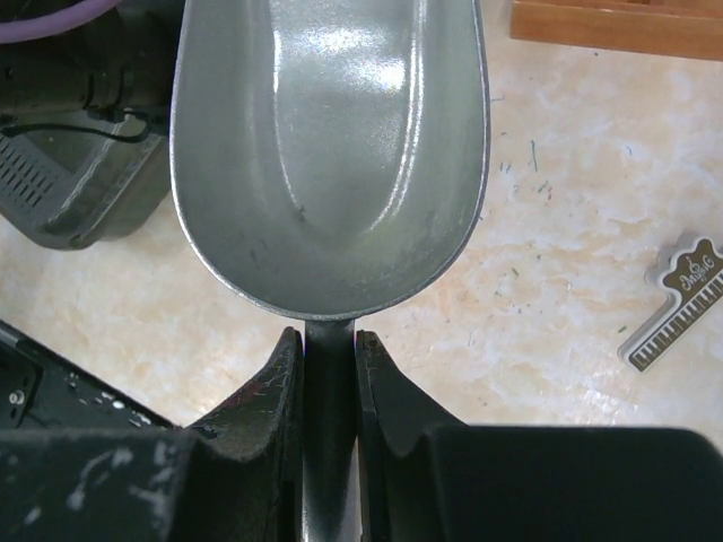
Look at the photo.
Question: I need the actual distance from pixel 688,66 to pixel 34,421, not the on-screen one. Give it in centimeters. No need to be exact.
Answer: Estimated: 66 centimeters.

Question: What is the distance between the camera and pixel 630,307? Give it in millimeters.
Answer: 352 millimeters, roughly.

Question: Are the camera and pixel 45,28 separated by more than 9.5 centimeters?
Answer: yes

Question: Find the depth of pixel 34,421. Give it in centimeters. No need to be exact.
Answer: 49 centimeters, roughly.

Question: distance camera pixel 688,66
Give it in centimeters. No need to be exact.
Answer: Maybe 35 centimeters.

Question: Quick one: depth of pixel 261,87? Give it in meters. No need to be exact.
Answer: The depth is 0.15 meters.

